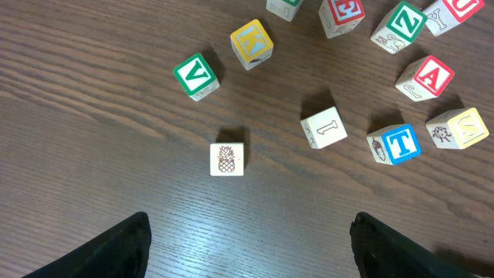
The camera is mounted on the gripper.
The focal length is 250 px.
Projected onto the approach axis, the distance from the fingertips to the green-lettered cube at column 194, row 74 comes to 160 millimetres.
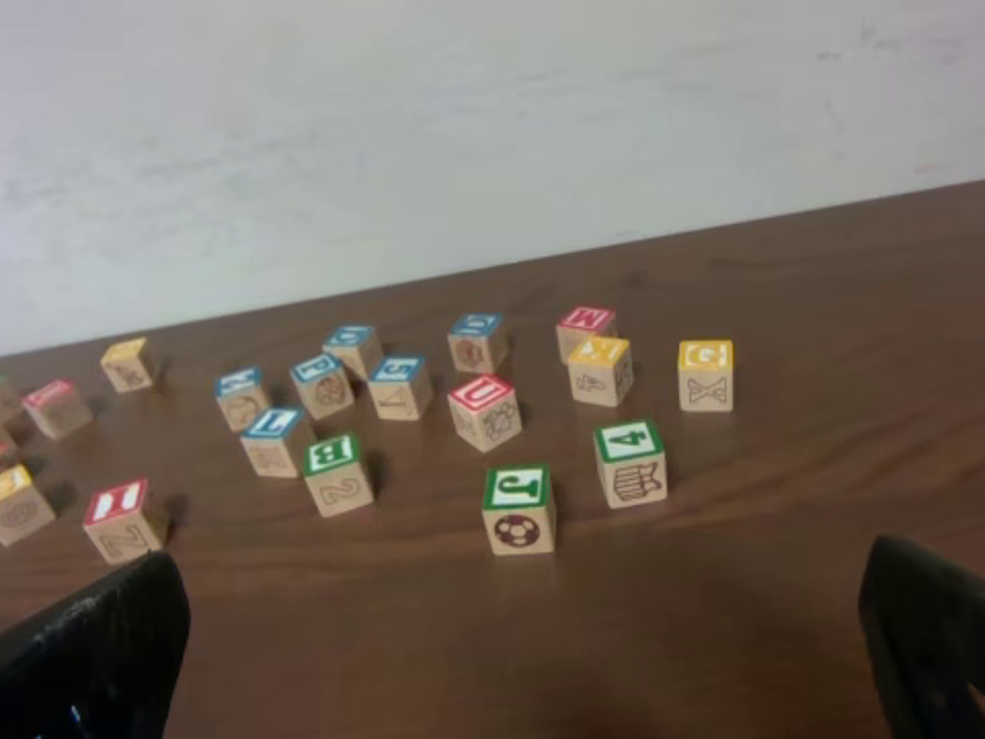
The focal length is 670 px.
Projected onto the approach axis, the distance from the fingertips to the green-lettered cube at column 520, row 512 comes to 180 millimetres.
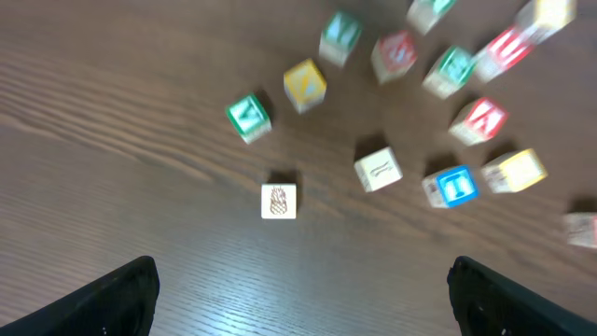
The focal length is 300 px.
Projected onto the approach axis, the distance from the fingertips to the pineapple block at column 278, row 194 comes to 160 millimetres.
